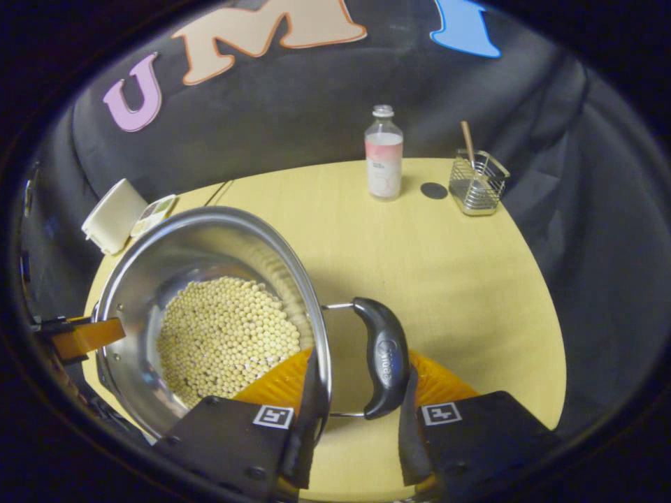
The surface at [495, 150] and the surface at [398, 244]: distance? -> 16.4 inches or so.
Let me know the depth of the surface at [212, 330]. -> Close to 7.3 inches.
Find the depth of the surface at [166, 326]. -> Its depth is about 7.4 inches.
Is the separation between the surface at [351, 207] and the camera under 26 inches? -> yes
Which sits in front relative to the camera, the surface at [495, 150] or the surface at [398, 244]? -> The closer one is the surface at [398, 244].
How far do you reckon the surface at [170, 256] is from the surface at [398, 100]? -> I get 18.0 inches.
